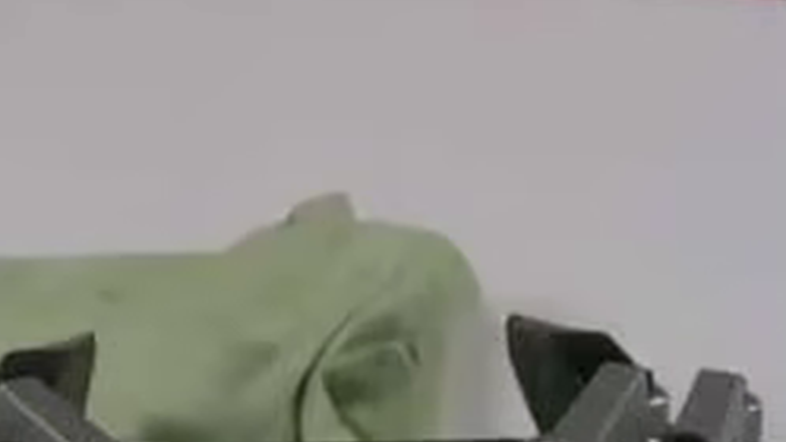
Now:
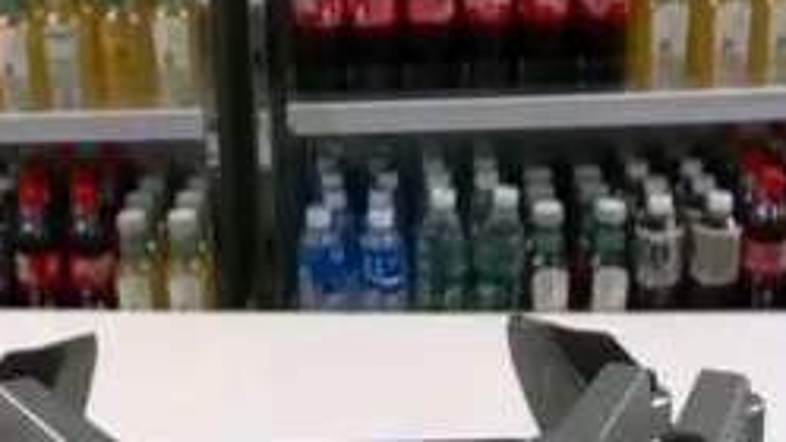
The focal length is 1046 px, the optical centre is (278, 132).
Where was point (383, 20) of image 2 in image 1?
out of view
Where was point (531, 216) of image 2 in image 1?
out of view
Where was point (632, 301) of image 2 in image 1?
hidden
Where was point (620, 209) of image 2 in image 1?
out of view
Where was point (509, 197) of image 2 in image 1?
out of view
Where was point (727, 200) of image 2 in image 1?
out of view
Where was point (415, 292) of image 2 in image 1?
out of view
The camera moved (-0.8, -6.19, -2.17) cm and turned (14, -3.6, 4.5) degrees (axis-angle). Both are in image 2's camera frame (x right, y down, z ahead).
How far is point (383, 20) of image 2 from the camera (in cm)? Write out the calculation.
Match in image 1: out of view, so can't triangulate
Estimated depth: about 133.1 cm
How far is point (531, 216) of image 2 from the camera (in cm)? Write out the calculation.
Match in image 1: out of view, so can't triangulate
Estimated depth: about 136.4 cm
